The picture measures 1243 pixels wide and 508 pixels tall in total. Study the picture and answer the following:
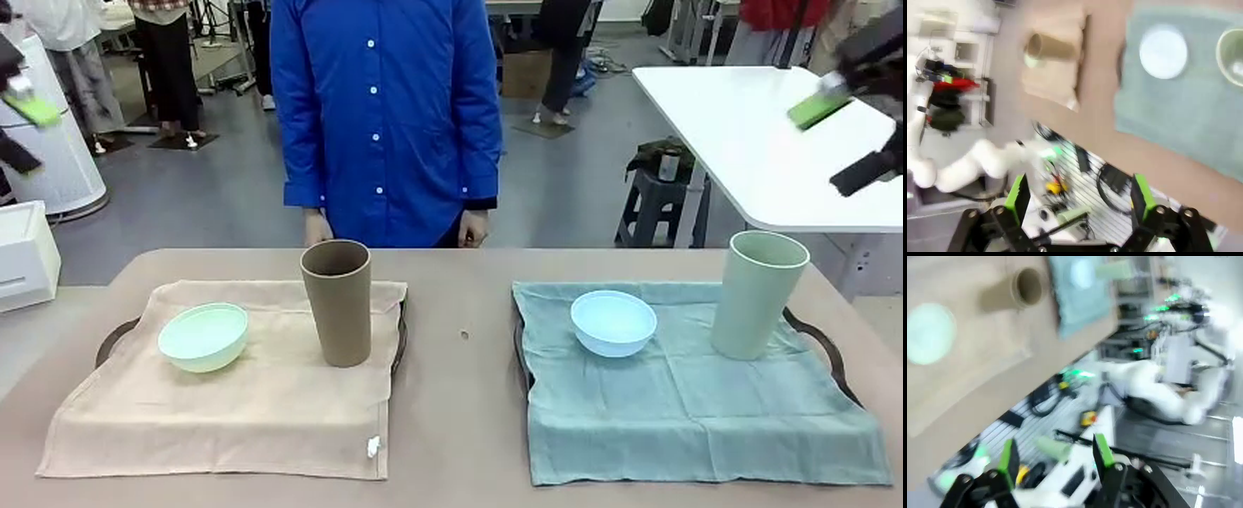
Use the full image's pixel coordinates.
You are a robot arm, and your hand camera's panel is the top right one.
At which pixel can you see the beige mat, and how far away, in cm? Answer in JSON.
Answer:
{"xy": [1056, 79], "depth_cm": 72.1}

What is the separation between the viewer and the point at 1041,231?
1093 millimetres

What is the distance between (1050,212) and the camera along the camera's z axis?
1016 mm

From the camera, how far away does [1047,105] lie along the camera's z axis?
79.2cm

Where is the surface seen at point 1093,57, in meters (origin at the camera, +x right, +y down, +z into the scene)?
(0.051, -0.237, 0.584)

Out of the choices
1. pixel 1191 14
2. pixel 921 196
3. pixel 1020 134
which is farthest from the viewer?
pixel 921 196

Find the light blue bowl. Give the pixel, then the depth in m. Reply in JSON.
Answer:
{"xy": [1162, 51], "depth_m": 0.364}

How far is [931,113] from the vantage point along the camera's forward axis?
10.340 feet

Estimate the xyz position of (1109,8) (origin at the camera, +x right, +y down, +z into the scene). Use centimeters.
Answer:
(10.1, -38.4, 50.7)

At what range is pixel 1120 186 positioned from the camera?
708mm

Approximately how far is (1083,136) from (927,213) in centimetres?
435.4

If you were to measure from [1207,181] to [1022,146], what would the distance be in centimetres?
79.3

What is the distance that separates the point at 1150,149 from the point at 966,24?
4220mm

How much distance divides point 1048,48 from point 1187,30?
0.418 meters

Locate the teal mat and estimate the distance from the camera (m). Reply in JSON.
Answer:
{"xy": [1180, 109], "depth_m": 0.397}

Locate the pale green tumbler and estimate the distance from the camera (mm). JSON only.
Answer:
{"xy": [1231, 49], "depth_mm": 230}

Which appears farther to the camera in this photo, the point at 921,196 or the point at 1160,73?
the point at 921,196

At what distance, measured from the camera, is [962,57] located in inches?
129.83

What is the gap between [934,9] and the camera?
240.4cm

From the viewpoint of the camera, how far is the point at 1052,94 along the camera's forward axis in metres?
0.759

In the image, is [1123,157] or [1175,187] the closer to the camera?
[1175,187]

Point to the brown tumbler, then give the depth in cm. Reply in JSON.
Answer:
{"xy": [1048, 47], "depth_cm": 57.2}
